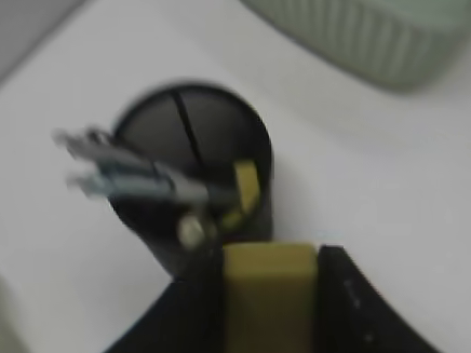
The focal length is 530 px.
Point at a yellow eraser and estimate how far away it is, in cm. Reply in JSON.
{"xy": [270, 277], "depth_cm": 10.5}
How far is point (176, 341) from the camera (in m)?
0.080
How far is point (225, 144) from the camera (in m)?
0.298
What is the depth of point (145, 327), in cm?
8.4
